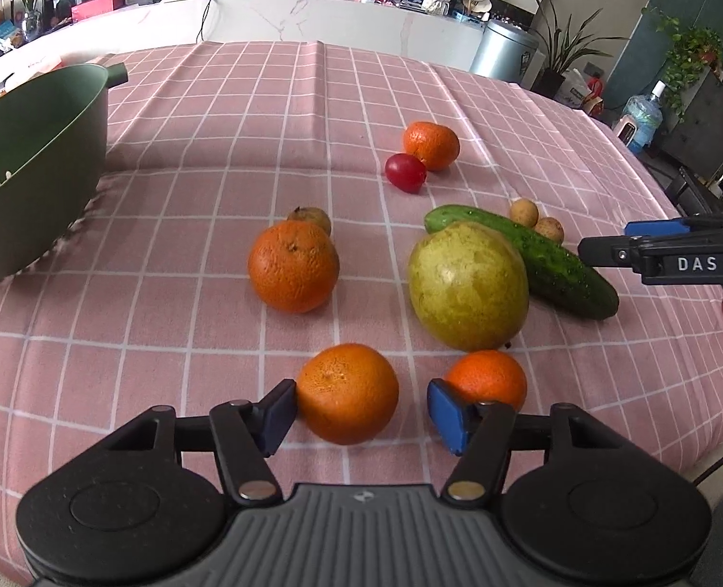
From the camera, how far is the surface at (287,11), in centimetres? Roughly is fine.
The surface at (287,11) sits about 115 centimetres away.
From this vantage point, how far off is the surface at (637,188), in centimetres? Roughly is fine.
Close to 41 centimetres.
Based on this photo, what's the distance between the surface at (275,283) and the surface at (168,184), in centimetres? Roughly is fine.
Just about 14 centimetres.
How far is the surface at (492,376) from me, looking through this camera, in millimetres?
It's 147 millimetres away.
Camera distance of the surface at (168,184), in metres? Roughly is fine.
0.23 metres from the camera.
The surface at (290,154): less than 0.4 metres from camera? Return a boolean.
true
